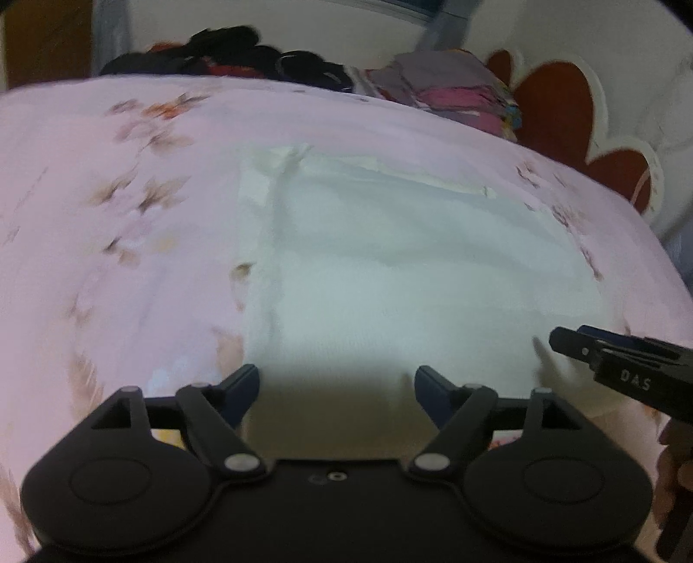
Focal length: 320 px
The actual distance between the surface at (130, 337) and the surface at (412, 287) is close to eight inches.
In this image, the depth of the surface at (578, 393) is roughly nine inches.
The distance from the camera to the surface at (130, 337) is six inches.
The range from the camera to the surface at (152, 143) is ten inches.
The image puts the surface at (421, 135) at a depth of sixteen inches.
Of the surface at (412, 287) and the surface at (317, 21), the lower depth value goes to the surface at (412, 287).
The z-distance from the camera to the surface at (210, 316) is seven inches.
